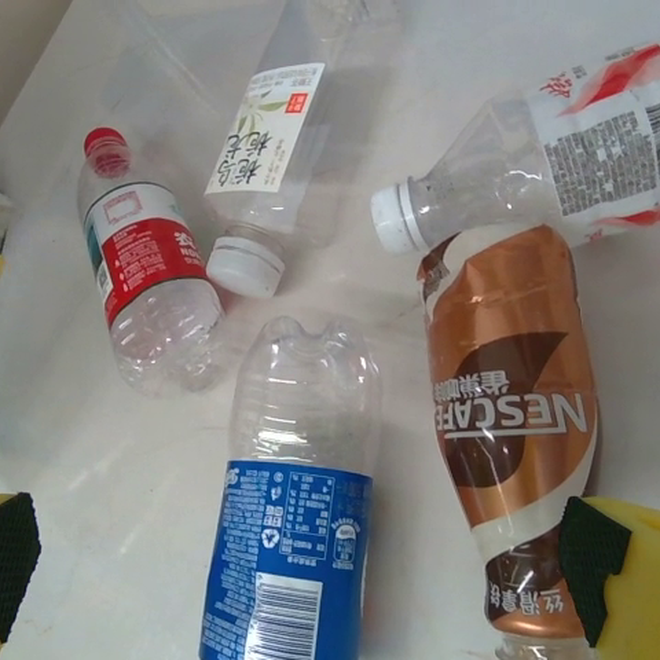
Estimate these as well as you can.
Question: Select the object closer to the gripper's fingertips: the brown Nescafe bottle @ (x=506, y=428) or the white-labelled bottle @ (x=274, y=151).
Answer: the brown Nescafe bottle

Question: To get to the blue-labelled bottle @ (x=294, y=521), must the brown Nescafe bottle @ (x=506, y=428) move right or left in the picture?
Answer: left

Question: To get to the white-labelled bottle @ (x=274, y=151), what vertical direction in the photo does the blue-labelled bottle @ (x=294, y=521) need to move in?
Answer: up

